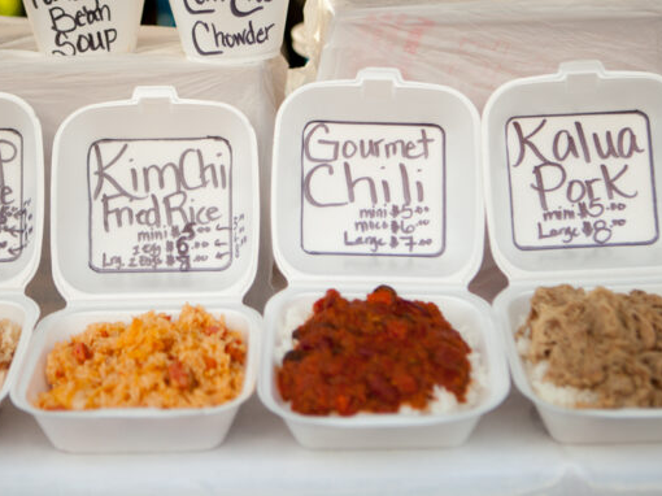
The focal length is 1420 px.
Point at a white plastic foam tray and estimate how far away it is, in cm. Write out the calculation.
Location: (380, 256)
Opposite edges: (367, 69), (396, 448)
Span in the image = sqrt((396 - 367)^2 + (448 - 69)^2) = 380 px
True span: about 27.3 cm
Depth = focal length * true span / span in the image = 1420 * 27.3 / 380 = 102.0 cm
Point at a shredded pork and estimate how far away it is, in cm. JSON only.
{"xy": [619, 344], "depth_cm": 89.4}
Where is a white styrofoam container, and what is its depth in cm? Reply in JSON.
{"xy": [621, 222], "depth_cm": 102.3}
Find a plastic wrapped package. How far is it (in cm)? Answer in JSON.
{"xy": [113, 83], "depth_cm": 102.9}
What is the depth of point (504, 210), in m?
1.020
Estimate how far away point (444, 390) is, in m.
0.882
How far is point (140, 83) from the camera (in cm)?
103.0
